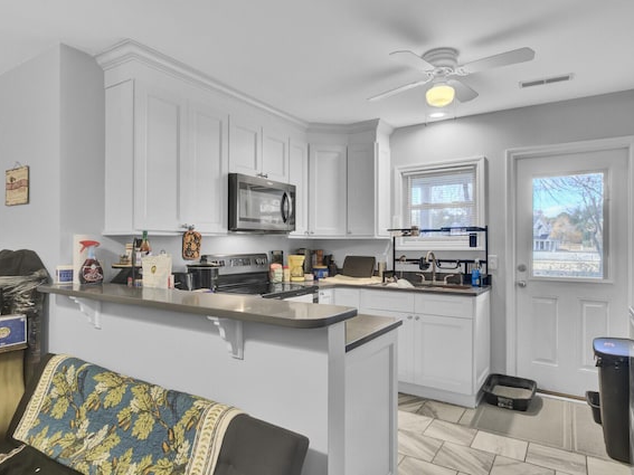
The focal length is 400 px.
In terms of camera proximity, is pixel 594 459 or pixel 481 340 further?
pixel 481 340

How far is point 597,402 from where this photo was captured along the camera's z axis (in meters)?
2.91

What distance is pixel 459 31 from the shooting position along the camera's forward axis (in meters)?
2.28

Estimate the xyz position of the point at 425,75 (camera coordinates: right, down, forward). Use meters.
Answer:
(0.77, -1.16, 2.86)

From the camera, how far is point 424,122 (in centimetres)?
406

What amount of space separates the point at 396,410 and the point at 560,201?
2.66 meters

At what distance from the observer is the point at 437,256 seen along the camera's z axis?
13.3ft

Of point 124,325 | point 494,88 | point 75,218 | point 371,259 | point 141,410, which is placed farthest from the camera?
point 371,259

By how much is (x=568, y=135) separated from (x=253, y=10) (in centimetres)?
286

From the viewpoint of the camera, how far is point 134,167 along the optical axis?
2.50 m

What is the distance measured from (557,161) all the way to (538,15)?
1798mm

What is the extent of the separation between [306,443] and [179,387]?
32.5 inches

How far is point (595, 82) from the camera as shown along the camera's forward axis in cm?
304

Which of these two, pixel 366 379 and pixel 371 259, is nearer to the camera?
pixel 366 379

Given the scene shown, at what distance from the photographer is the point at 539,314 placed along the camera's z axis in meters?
3.60

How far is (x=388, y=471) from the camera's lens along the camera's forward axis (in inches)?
73.3

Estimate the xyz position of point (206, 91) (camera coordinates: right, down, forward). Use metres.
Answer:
(-0.82, -1.09, 2.98)

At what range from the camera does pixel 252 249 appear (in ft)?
12.7

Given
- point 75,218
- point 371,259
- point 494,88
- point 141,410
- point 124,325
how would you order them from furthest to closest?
point 371,259 > point 494,88 > point 75,218 > point 124,325 > point 141,410

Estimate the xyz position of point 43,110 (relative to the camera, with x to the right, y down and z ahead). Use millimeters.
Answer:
(-1713, -797, 2514)

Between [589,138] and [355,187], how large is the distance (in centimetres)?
207

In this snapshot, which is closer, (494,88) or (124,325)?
(124,325)

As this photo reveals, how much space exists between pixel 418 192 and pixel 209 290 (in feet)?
7.97
